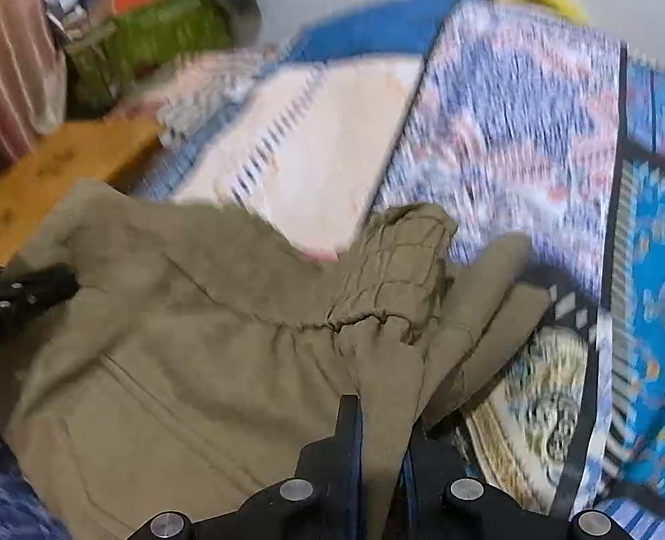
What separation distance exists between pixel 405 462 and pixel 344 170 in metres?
0.224

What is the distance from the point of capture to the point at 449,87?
0.275 meters

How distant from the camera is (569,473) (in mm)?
102

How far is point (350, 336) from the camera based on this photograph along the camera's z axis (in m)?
0.143

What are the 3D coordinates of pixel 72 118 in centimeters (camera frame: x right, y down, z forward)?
(-92.0, -54.8, 117.4)

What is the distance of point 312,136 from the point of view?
0.306 m

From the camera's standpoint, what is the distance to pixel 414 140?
26.7 centimetres

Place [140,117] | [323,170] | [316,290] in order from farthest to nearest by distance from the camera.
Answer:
1. [140,117]
2. [323,170]
3. [316,290]

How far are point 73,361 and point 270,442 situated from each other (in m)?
0.129

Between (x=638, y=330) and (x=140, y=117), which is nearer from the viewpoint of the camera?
(x=638, y=330)

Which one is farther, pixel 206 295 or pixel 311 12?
pixel 311 12

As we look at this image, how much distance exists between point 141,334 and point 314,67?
0.947 feet

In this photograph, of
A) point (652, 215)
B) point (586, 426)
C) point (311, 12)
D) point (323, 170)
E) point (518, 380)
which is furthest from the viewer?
point (311, 12)

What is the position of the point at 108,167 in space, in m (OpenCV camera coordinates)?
(-0.280, -0.132, 0.451)

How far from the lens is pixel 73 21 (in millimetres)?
1026

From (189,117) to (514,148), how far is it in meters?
0.494

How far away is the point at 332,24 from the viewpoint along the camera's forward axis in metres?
0.404

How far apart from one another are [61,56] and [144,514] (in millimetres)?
1539

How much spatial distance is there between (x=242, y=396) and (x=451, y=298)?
0.085 metres

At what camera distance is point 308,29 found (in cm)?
43.9

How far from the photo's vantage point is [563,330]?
0.471 ft

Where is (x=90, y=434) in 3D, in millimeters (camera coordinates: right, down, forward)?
(-116, 73, 159)

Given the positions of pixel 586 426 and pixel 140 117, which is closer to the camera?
pixel 586 426
